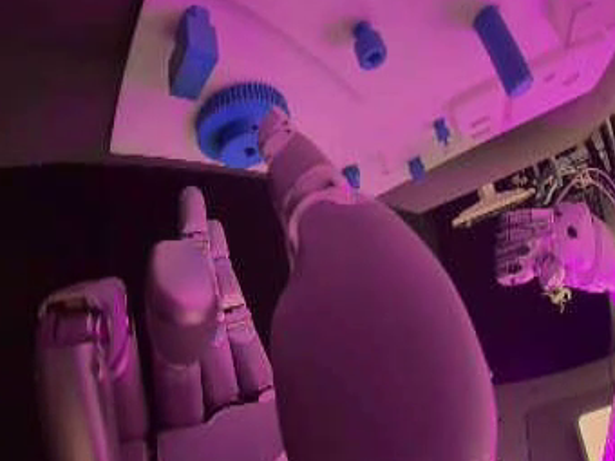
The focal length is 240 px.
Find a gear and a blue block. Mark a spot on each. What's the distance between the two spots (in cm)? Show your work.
Gear: pixel (236, 123), depth: about 13.3 cm
Blue block: pixel (194, 49), depth: about 7.0 cm
Gap across the image: about 0.6 cm
Depth gap = 13.3 - 7.0 = 6.3 cm
Total distance = sqrt(gap across the image^2 + depth gap^2) = sqrt(0.6^2 + 6.3^2) = 6.3 cm
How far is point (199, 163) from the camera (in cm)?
18.8
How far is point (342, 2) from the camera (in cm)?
7.5
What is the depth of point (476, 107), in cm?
16.6
